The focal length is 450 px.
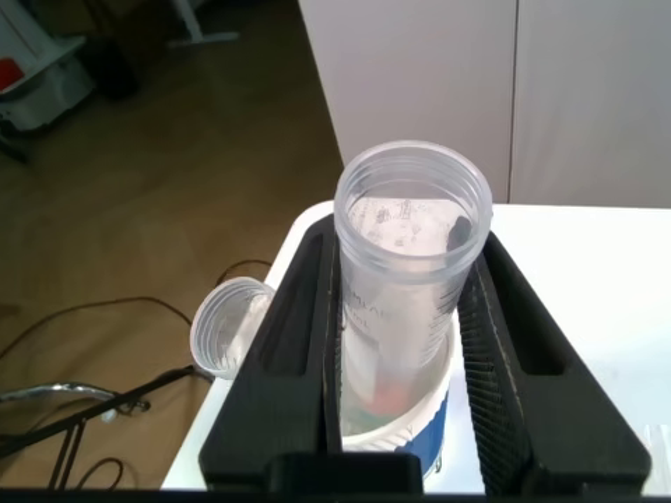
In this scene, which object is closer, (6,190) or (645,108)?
(645,108)

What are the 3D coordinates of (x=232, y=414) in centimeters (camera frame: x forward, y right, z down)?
(7.1, -1.6, 2.6)

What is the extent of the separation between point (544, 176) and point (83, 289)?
4.888 ft

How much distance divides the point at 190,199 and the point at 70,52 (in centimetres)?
168.4

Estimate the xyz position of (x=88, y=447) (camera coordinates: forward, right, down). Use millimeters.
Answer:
(1154, -619, 494)

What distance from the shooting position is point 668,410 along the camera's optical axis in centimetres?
19.5

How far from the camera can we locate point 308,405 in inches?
2.85

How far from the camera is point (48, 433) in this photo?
0.88 meters

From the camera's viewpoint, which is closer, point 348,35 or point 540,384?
point 540,384

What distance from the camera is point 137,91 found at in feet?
8.49

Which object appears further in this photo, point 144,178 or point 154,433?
point 144,178

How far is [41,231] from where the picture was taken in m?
1.88

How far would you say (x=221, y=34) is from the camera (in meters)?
2.87

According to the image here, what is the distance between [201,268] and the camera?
4.909 feet

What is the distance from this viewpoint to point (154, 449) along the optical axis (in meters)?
1.10

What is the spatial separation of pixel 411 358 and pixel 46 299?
1782 millimetres

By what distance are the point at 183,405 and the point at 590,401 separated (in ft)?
4.01

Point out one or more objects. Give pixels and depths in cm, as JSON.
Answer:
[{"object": "emptied tube", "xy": [406, 301], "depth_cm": 10.2}]
